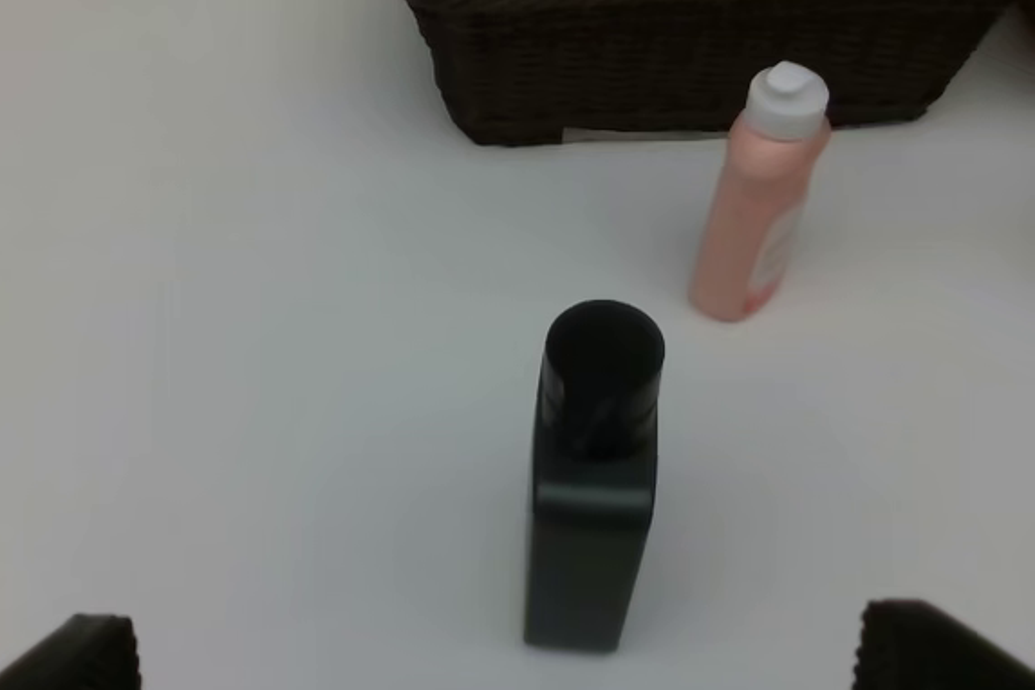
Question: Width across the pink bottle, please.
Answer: roughly 3.3 centimeters

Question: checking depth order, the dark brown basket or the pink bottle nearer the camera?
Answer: the pink bottle

